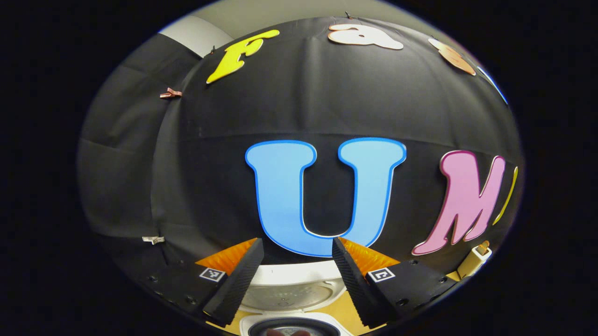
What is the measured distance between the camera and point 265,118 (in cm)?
32.5

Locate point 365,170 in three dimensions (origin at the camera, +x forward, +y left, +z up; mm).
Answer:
(265, -128, 3)

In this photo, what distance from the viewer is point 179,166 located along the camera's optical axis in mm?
453

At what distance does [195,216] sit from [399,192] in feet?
2.143

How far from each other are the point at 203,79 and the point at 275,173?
1.861 feet

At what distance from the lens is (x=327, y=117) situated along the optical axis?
28.3 centimetres

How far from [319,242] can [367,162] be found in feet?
0.741

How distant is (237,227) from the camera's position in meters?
0.386

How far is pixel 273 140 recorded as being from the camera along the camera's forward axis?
1.049 ft

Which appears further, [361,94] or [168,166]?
[168,166]

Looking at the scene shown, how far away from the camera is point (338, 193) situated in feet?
0.949

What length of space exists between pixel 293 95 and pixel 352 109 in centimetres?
13.8

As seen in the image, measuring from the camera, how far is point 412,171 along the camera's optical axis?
23.4 cm

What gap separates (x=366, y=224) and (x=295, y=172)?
7.73 inches

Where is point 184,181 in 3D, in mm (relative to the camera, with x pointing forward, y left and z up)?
(451, 431, -42)

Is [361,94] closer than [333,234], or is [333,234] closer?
[361,94]

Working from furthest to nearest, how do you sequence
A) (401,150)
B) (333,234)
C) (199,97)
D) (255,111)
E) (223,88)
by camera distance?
1. (199,97)
2. (223,88)
3. (255,111)
4. (333,234)
5. (401,150)

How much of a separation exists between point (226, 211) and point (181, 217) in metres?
0.281

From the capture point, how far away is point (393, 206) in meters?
0.253

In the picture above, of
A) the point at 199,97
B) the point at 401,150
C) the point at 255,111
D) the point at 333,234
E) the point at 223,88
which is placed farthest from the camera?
the point at 199,97

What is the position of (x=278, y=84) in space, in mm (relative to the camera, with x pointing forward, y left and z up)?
(314, 49, 250)

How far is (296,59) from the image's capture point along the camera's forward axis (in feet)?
0.973

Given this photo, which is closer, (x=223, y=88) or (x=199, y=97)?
(x=223, y=88)
